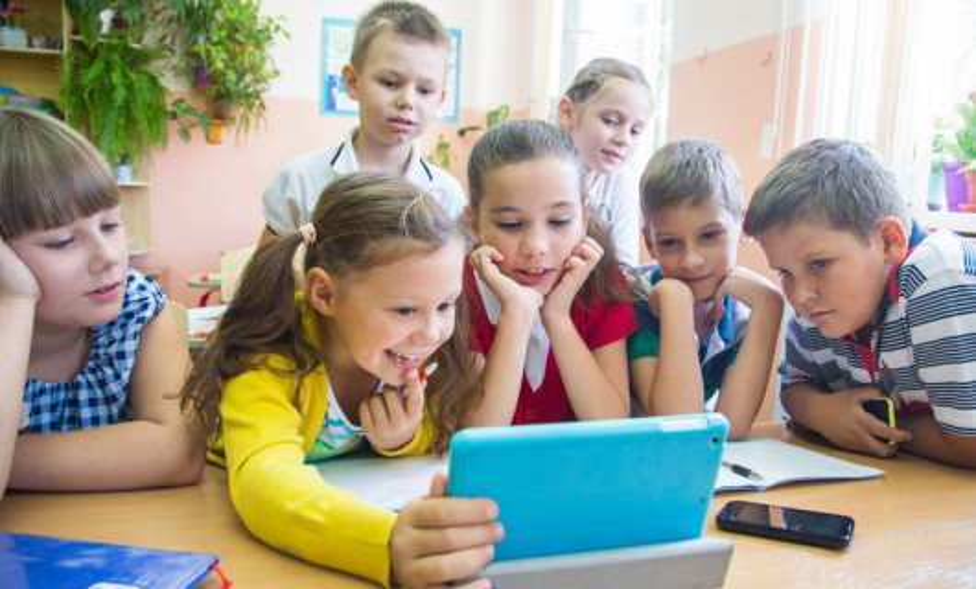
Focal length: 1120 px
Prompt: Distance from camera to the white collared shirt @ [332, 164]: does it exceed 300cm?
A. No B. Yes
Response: A

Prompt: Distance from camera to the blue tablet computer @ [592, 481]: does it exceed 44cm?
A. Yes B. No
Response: A

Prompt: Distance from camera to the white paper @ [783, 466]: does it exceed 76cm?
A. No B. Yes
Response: B

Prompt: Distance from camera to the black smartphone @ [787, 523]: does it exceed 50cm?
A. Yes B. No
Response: A

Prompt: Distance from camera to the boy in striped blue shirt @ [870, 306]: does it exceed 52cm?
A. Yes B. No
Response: A

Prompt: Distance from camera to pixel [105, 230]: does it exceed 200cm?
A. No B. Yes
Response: A

